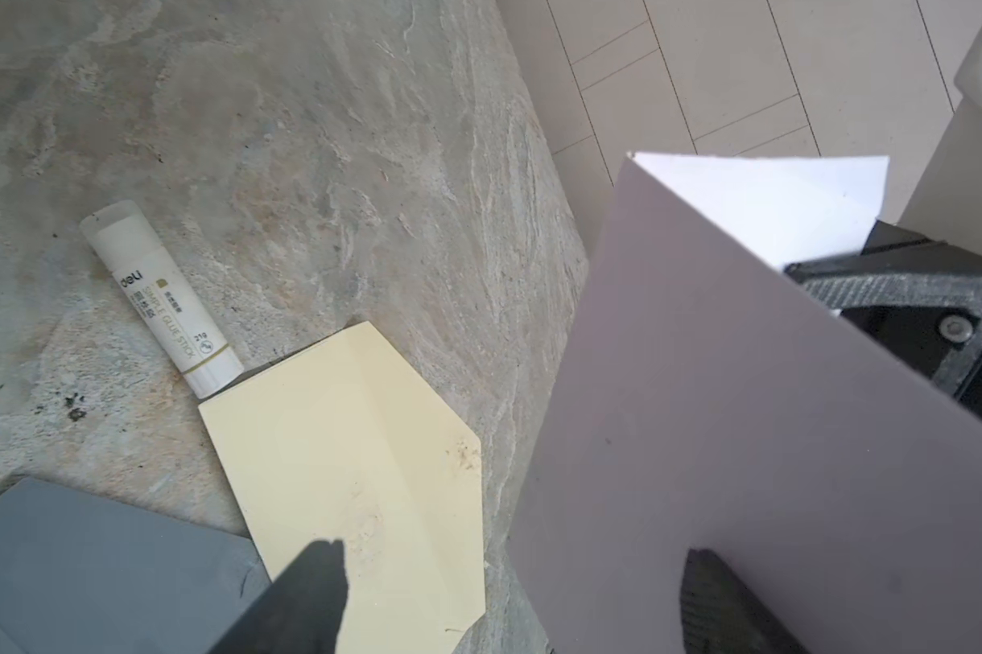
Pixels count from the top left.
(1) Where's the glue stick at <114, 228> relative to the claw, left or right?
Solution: left
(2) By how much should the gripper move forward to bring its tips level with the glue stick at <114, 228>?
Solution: 176 mm
